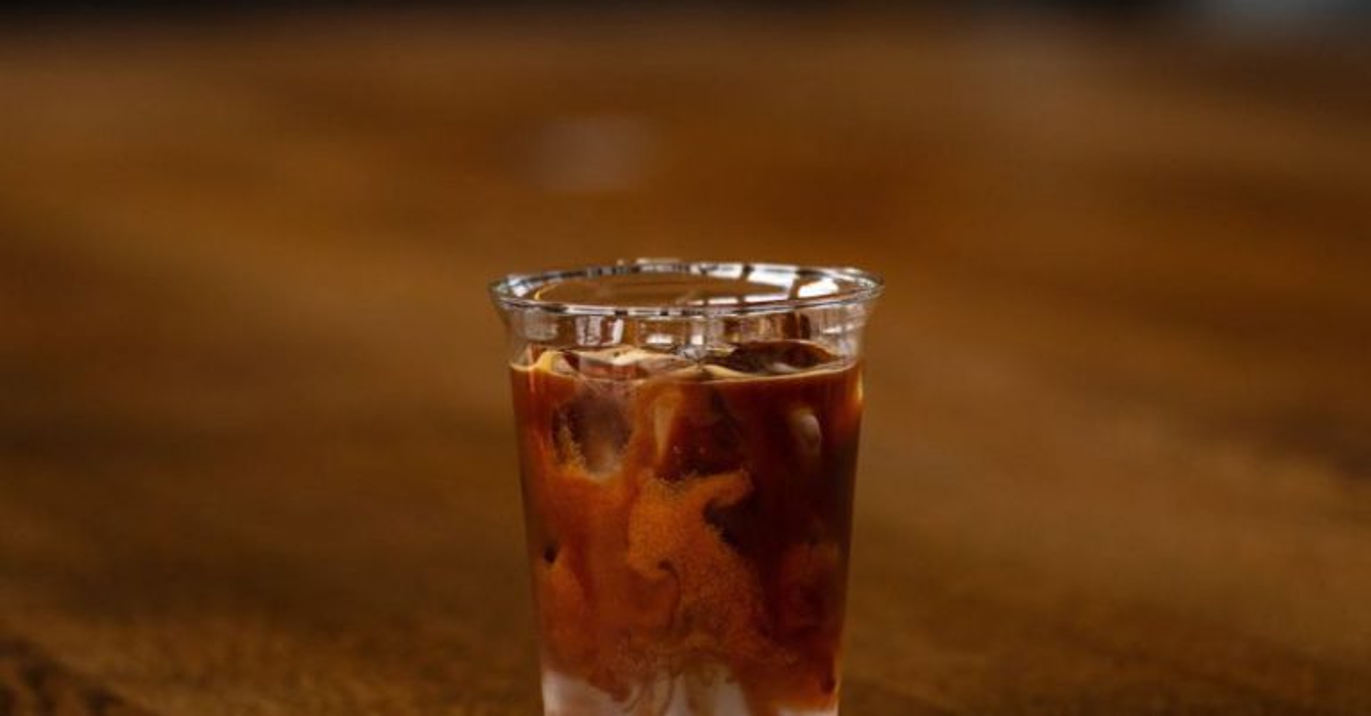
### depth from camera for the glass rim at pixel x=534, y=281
27.6 inches

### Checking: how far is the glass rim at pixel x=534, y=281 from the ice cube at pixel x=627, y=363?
2.0 inches

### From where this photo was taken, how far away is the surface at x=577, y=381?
26.2 inches

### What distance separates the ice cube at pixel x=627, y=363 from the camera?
26.0 inches

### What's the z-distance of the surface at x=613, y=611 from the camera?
26.4 inches

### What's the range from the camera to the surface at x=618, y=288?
28.5 inches

